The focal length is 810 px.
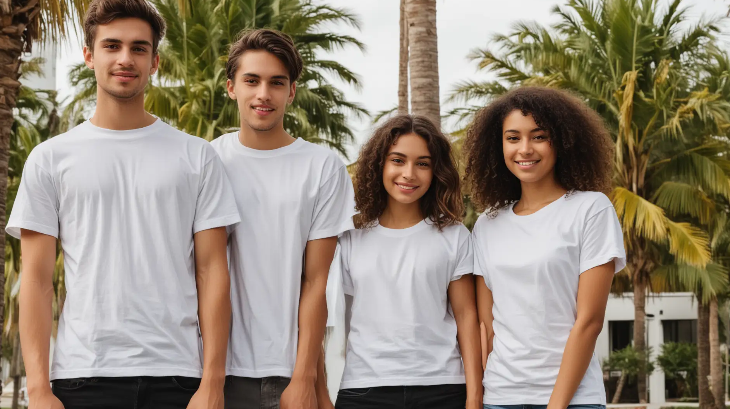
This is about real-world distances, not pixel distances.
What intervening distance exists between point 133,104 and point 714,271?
23190mm

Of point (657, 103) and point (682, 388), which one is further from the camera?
point (682, 388)

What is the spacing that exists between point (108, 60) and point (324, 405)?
148 cm

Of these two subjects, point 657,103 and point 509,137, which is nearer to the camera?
point 509,137

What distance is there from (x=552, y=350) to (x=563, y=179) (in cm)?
68

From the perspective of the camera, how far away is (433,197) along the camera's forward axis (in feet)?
11.1

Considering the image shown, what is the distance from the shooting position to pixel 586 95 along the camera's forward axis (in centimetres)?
2044

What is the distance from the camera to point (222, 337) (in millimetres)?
2719

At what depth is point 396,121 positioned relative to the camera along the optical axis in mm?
3423

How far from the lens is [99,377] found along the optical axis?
260 centimetres

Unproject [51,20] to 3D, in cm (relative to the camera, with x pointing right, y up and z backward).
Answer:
(-344, 202, -882)

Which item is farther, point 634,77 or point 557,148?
point 634,77

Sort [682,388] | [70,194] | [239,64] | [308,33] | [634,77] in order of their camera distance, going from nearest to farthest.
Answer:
[70,194], [239,64], [634,77], [308,33], [682,388]

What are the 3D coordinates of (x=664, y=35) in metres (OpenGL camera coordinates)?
(7.33, 4.15, -20.02)

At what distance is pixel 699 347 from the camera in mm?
26299

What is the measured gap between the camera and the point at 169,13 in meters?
20.7

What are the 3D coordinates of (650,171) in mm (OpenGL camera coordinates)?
(7173, 815, -20469)

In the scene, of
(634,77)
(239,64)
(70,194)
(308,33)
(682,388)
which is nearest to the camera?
(70,194)

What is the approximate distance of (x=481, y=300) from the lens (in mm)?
3209

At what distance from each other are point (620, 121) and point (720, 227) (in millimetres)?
6164

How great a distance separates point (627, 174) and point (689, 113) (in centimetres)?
195

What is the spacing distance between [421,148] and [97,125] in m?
1.29

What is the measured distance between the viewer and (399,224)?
3.34 meters
